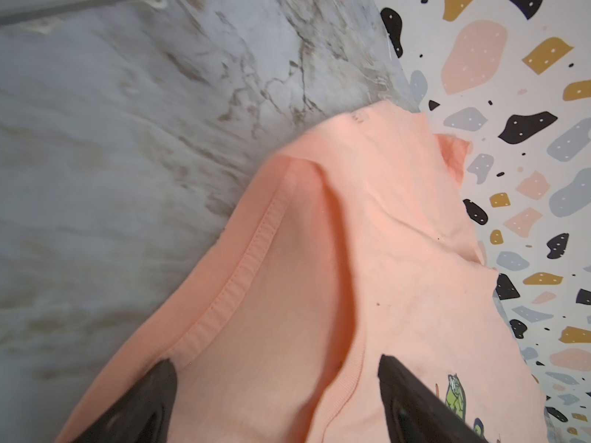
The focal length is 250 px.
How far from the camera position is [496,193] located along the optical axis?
1.162 feet

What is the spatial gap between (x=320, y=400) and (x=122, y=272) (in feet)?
0.374

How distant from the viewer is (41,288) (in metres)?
0.072

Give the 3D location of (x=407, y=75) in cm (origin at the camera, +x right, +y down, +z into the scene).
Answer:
(13.3, -16.4, 32.1)

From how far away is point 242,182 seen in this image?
131 millimetres

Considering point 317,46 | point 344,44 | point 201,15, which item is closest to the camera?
point 201,15

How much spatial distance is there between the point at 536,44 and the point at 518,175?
13.3cm

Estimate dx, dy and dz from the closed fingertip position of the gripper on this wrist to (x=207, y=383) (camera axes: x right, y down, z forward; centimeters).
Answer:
(-2.8, 0.8, 0.7)

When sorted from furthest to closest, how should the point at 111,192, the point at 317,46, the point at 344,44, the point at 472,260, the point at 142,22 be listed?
the point at 472,260 > the point at 344,44 > the point at 317,46 > the point at 142,22 > the point at 111,192

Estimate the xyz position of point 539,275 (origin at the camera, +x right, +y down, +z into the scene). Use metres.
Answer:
(0.356, 0.075, 0.394)

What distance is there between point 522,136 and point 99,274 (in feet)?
1.336

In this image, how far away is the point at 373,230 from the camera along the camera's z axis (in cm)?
19.3

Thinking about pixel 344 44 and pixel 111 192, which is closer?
pixel 111 192

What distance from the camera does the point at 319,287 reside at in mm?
147

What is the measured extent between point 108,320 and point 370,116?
22.4 centimetres

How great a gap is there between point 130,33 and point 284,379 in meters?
0.165

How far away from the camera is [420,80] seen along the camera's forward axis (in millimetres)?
318

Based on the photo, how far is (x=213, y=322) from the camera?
10.4cm

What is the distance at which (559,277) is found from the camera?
382 mm

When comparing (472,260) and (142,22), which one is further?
(472,260)

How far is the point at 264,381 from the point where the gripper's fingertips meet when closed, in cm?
2.8

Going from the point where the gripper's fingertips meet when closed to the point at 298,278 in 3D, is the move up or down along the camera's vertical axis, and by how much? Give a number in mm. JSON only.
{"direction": "up", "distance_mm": 25}

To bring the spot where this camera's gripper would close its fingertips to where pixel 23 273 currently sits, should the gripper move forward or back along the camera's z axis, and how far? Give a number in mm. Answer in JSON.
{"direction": "back", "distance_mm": 21}

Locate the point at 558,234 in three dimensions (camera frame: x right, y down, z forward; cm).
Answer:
(33.6, 1.6, 35.0)

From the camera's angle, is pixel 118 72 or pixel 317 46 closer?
pixel 118 72

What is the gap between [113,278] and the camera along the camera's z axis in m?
0.086

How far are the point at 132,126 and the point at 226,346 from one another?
0.316 feet
